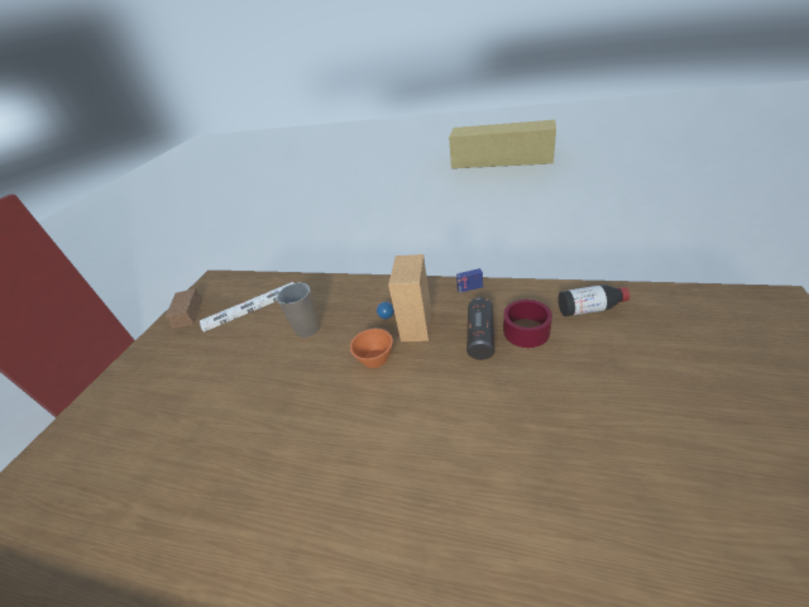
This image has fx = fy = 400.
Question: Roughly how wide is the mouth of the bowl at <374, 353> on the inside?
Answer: 7.9 centimetres

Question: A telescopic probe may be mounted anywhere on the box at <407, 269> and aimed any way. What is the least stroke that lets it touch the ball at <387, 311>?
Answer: 2.3 centimetres

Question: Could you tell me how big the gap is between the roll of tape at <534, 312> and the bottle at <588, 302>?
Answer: 4.0 centimetres

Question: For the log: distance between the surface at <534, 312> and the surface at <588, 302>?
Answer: 10.5 centimetres

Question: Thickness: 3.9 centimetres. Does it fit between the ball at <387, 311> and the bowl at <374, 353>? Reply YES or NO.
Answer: YES

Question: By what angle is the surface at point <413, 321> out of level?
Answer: 90 deg

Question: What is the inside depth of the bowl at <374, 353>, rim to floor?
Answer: 4.2 centimetres

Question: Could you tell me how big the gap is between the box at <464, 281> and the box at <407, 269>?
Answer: 8.5 centimetres

